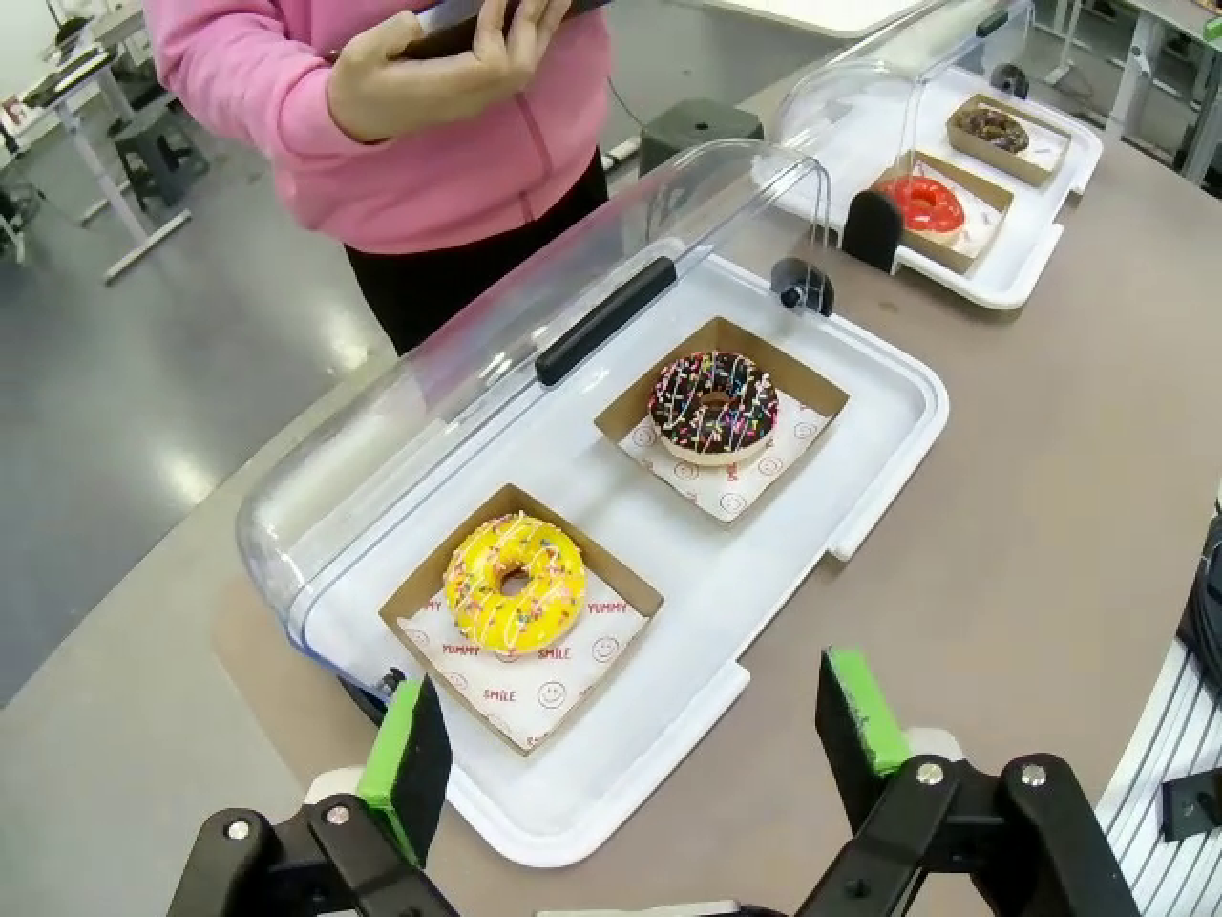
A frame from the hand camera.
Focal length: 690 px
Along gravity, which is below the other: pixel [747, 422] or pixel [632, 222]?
Pixel [747, 422]
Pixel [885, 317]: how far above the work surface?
0 millimetres
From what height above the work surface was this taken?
436 millimetres
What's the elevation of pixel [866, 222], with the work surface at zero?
47 millimetres
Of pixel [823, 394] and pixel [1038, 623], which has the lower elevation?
Pixel [1038, 623]
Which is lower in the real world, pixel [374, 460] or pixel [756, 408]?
Pixel [756, 408]
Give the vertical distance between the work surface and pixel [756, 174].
185 millimetres
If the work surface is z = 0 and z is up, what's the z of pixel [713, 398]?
43 millimetres
